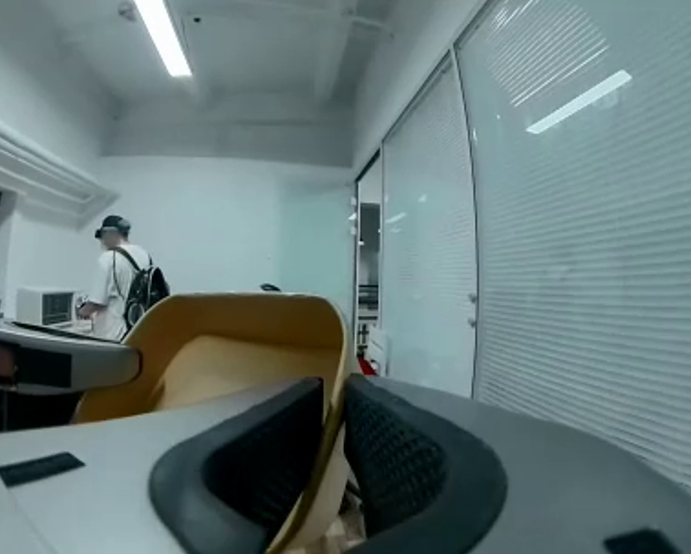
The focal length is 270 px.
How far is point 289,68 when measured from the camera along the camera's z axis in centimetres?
246.0

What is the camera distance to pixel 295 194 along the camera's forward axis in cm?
292.0

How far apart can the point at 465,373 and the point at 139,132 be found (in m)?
3.859

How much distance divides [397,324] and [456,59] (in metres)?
1.513

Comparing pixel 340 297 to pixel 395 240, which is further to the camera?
pixel 340 297

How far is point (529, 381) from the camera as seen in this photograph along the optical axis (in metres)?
0.741

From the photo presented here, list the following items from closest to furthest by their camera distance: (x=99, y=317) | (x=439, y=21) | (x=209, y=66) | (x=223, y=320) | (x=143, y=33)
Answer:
1. (x=223, y=320)
2. (x=439, y=21)
3. (x=99, y=317)
4. (x=143, y=33)
5. (x=209, y=66)

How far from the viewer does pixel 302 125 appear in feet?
9.653

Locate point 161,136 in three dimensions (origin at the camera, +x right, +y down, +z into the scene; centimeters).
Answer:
(-215.2, -158.9, 258.0)

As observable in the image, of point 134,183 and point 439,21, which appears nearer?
point 439,21

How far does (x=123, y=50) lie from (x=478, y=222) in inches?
133.82

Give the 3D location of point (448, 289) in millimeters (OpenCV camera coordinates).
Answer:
(457, 63, 1196)

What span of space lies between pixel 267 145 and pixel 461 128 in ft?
8.005

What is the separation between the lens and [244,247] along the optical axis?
2808 mm

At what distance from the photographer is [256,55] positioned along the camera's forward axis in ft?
7.226

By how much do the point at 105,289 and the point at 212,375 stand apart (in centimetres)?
181.5

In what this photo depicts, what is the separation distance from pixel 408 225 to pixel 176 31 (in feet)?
6.638

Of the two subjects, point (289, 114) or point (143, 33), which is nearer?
point (143, 33)

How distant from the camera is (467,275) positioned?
1070 millimetres

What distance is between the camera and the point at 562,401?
61.9cm

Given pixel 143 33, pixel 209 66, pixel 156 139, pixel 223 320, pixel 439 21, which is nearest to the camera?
pixel 223 320

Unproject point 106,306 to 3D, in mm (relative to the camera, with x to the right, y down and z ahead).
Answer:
(-1446, 223, 1376)

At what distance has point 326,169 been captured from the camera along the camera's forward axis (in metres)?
2.995
